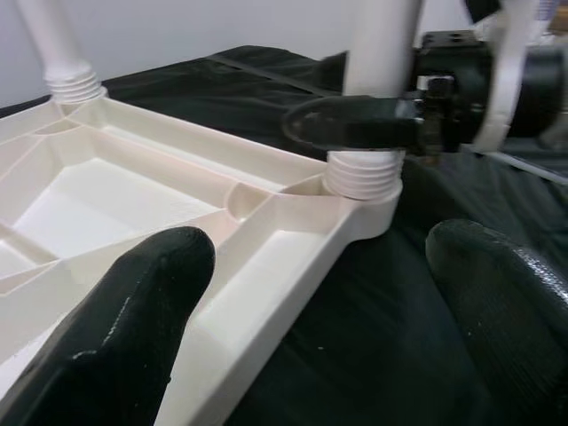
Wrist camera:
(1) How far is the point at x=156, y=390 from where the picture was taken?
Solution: I'd say 6.8 cm.
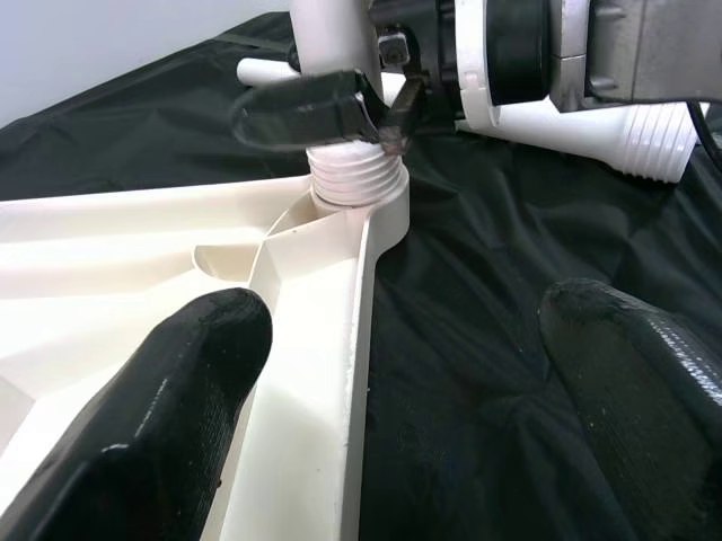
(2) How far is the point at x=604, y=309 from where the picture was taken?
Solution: I'd say 7.9 cm.
